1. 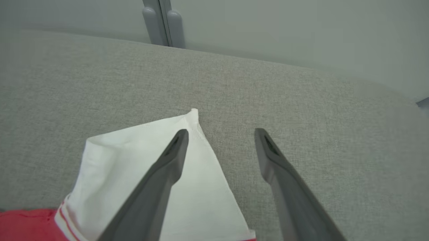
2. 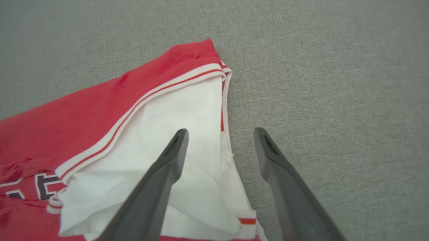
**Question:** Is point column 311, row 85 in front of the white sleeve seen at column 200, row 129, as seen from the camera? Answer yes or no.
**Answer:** no

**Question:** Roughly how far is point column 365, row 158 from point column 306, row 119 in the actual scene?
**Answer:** ~55 mm

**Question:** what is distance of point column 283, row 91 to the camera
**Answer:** ~153 mm

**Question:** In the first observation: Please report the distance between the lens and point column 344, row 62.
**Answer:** ~492 mm

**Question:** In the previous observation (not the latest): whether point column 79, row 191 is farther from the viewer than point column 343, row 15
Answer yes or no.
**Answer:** no

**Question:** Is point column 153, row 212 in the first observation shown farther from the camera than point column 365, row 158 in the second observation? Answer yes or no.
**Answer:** no

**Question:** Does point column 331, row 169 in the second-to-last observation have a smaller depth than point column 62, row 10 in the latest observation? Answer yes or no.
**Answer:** yes

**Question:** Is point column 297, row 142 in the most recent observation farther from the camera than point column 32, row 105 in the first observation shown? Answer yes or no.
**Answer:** no

